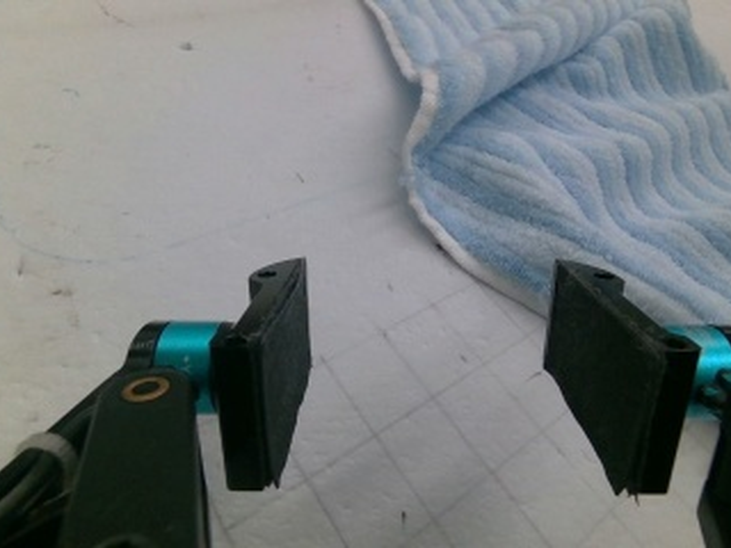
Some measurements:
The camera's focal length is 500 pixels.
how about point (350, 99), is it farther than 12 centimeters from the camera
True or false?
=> true
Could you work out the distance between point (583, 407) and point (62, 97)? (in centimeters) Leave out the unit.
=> 20.7
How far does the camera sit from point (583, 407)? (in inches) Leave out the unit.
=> 3.5
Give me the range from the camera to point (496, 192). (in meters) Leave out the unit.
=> 0.181
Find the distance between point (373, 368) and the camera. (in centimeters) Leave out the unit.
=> 13.7
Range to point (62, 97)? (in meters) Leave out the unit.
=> 0.191
